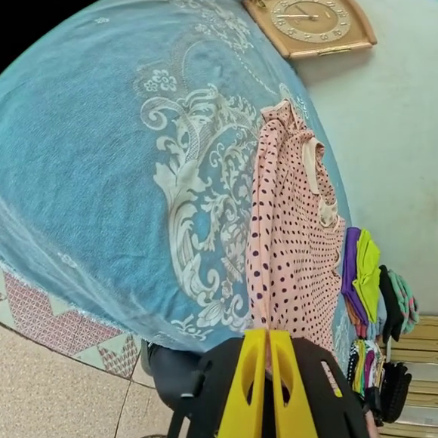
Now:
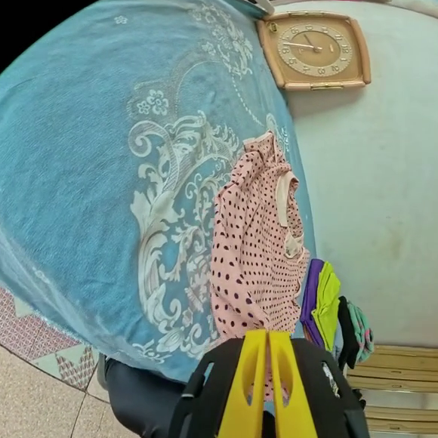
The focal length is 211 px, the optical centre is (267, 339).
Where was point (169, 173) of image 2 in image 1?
[190, 143]
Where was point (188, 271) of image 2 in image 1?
[223, 241]
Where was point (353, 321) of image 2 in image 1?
[395, 290]
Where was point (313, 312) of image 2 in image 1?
[354, 282]
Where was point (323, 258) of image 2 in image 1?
[360, 226]
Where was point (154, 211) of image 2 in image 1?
[179, 180]
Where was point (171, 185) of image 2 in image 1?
[194, 154]
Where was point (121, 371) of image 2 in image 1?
[164, 355]
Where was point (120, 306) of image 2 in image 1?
[154, 281]
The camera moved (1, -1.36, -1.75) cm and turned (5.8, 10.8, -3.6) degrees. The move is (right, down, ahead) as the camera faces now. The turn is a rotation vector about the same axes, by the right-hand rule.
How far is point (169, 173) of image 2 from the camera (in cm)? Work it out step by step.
In image 1: (190, 143)
Lens distortion: too large to triangulate
Depth ≈ 19.1 cm
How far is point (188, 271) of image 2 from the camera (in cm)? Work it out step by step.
In image 1: (223, 241)
Lens distortion: too large to triangulate
Depth ≈ 25.7 cm
